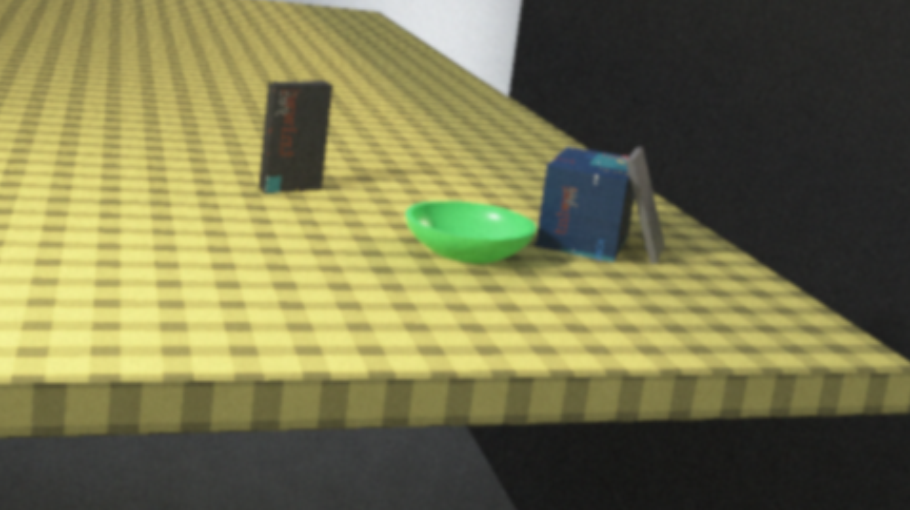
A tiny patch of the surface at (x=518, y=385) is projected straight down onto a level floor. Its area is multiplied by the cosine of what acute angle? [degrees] approx. 87°
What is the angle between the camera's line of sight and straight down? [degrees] approx. 73°
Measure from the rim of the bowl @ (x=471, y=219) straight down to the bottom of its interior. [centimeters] approx. 2.1 cm
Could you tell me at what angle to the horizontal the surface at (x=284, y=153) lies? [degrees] approx. 90°
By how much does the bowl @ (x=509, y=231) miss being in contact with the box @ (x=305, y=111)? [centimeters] approx. 11.7 cm
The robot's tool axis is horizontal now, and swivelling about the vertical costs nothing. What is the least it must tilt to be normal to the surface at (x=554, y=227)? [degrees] approx. 0°
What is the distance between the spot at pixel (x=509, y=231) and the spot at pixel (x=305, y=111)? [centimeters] approx. 18.6 cm
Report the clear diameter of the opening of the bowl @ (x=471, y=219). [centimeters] approx. 8.3 cm
